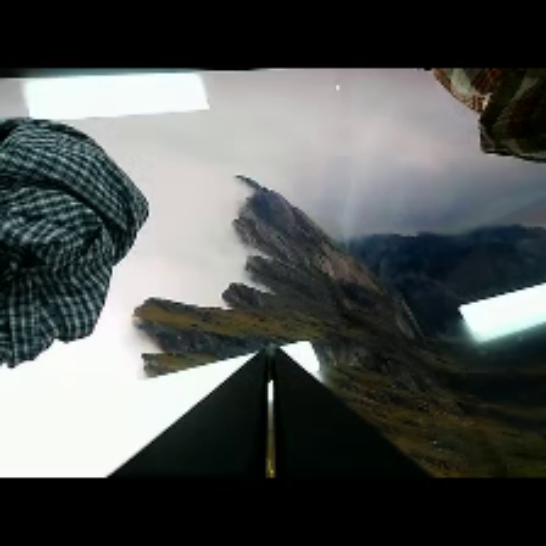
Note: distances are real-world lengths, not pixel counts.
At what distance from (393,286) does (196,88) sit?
0.457 metres

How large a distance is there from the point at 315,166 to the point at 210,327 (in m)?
0.340

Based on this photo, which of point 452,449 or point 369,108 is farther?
point 369,108

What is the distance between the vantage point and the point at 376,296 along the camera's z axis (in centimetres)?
77.4

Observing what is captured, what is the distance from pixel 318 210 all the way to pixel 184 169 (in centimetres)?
19.9

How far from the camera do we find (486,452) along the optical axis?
26.77 inches

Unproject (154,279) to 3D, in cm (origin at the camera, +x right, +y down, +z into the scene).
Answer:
(-12.0, -0.4, 70.5)

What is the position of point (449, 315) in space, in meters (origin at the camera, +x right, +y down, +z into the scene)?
(0.261, 0.045, 0.784)

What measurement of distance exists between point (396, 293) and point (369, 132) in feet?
1.056

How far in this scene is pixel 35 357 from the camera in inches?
24.06

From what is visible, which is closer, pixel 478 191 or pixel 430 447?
pixel 430 447

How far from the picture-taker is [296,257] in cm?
78.0

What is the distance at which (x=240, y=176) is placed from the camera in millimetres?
843

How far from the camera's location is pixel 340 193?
2.855 ft

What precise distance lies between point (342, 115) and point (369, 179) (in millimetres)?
145

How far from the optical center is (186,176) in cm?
81.8

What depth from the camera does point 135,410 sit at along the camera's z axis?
0.602 metres

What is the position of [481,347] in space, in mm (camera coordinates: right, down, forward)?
(297, 85, 765)

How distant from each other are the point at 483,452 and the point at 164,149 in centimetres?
57.8

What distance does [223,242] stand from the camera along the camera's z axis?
0.764m

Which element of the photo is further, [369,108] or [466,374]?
[369,108]
